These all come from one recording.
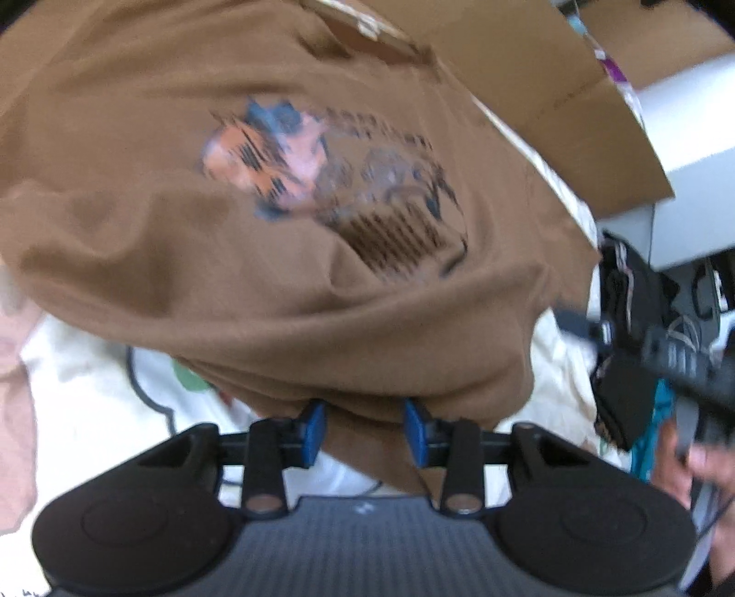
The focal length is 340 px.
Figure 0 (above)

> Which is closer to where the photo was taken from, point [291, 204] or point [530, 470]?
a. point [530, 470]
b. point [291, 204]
a
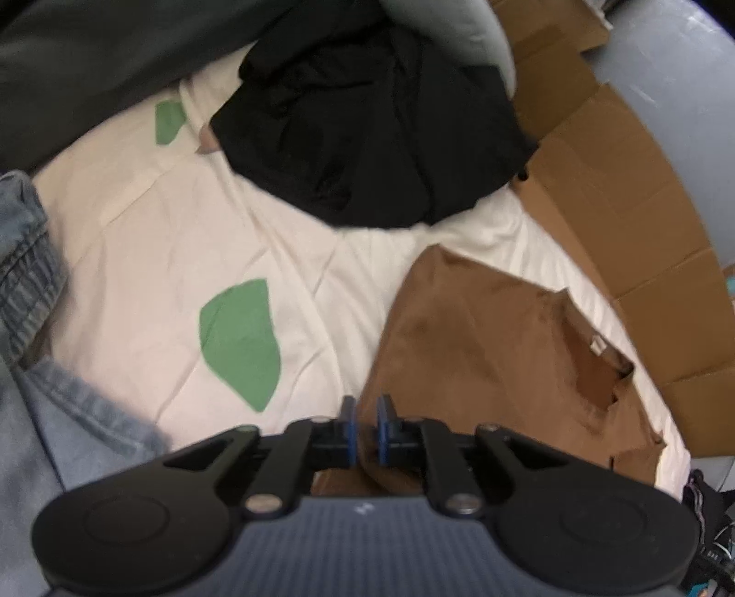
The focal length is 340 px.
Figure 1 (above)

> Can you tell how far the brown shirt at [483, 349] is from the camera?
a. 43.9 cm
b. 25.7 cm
b
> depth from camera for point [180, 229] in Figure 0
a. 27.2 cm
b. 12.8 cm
b
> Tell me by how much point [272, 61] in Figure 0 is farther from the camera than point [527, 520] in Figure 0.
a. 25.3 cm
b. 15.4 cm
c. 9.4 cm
b
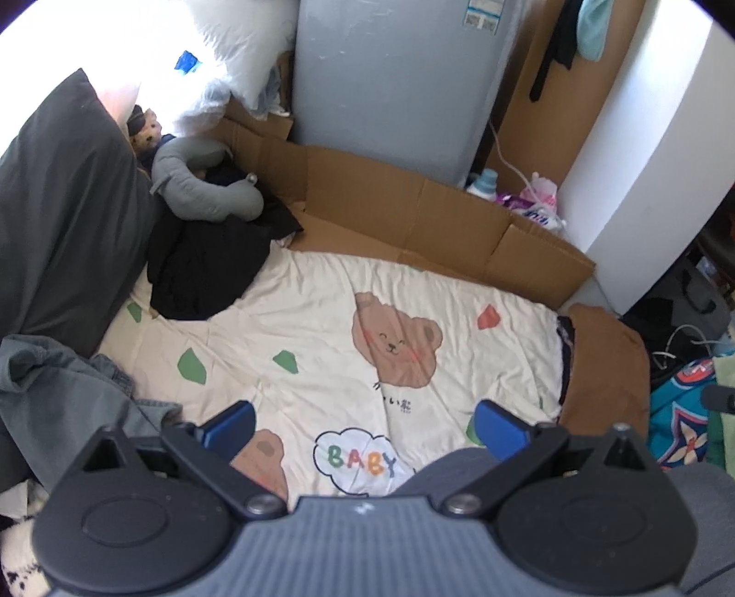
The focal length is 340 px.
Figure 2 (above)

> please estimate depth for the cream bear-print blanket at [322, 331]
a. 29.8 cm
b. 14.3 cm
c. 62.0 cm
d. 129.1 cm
c
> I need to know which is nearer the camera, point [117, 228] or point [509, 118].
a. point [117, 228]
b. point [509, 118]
a
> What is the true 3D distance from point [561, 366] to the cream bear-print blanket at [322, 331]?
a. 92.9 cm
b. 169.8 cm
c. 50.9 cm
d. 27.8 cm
c
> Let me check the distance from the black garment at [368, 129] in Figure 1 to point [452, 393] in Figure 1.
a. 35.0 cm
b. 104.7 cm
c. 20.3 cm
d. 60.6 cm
c
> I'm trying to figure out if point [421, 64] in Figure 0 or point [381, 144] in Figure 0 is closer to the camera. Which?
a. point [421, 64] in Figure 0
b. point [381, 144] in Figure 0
b
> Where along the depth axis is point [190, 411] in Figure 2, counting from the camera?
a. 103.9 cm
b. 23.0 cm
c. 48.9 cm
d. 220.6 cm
c
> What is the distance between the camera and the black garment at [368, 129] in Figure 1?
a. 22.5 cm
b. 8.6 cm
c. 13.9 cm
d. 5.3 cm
a
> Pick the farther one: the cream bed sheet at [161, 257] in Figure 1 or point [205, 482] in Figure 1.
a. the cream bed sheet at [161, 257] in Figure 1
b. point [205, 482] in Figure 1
a
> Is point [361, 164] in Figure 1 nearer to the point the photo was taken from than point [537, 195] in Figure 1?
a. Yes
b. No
a
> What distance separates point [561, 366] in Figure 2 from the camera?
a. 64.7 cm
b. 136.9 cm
a
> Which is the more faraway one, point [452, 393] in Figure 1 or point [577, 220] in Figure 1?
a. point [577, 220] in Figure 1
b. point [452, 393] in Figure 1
a
